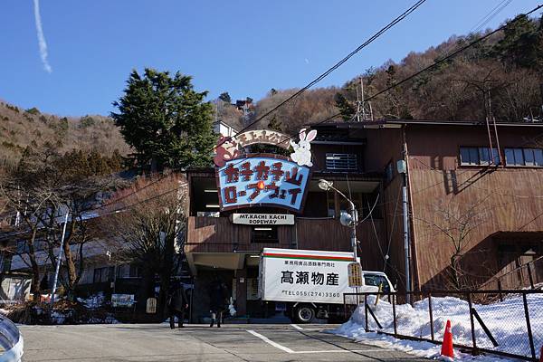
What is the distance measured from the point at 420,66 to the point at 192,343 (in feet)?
199

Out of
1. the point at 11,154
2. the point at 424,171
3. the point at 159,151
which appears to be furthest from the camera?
the point at 11,154

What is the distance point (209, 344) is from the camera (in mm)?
10211

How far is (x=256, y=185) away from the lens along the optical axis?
23141 mm

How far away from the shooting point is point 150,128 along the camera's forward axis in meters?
35.2

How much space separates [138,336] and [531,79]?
4014 centimetres

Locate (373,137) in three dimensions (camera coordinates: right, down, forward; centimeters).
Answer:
(598, -258, 2642)

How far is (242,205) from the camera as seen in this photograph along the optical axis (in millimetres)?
22875

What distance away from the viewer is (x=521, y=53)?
145ft

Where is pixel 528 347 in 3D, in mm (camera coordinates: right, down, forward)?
(4302, 2790, 7520)

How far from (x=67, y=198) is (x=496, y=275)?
2576 cm

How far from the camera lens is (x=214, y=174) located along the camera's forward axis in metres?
23.8

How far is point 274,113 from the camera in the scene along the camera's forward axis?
64.9 m

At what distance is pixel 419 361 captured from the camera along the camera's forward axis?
8.07 meters

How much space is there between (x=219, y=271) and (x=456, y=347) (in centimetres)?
1841

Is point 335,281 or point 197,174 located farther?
point 197,174

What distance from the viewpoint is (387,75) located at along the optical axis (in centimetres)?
6134

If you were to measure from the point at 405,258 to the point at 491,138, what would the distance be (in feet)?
25.4

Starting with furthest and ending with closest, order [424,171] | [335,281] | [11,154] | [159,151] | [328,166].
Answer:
[11,154] > [159,151] > [328,166] > [424,171] > [335,281]

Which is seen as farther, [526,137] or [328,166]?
[328,166]

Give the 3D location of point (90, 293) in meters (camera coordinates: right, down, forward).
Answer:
(-14.43, 9.00, 35.97)

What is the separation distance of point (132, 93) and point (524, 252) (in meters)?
29.0

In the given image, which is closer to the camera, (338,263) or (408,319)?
(408,319)
